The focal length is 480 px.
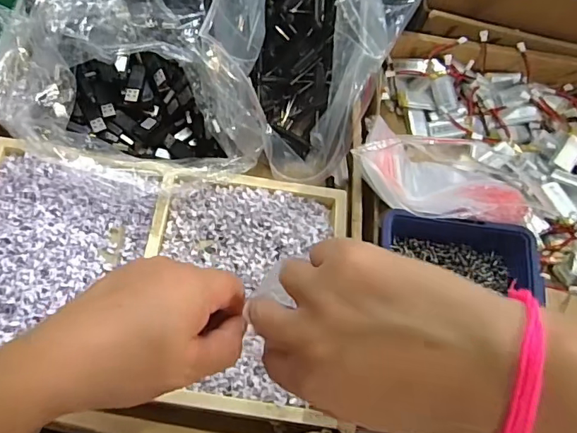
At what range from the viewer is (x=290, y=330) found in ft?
0.714

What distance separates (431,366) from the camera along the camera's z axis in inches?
7.53

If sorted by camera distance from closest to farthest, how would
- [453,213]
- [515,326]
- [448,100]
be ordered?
1. [515,326]
2. [453,213]
3. [448,100]

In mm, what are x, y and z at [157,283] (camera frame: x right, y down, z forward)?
(-65, 32, 231)

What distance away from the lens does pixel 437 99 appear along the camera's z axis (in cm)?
50.9

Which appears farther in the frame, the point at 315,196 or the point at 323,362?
the point at 315,196

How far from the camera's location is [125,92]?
44.9cm

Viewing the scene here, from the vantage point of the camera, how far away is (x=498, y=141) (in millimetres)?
493

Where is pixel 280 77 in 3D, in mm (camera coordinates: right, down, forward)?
(-10, -144, 488)

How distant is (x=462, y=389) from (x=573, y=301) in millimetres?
326

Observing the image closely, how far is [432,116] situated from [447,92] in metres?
0.028

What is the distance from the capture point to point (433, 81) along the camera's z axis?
0.506m

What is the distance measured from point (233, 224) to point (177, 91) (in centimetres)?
14.6

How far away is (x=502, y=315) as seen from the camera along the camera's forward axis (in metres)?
0.189

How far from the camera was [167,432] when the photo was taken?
1.147 ft

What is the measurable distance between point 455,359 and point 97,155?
32.0cm

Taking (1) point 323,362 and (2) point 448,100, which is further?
(2) point 448,100

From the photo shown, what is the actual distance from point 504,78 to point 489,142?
3.56 inches

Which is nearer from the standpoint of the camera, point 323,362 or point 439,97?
point 323,362

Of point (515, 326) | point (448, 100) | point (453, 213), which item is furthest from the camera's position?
point (448, 100)

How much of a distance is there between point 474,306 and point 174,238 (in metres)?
0.280

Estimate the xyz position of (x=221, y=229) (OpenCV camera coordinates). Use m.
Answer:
(-0.061, 0.011, 0.422)

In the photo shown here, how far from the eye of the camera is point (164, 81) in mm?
458
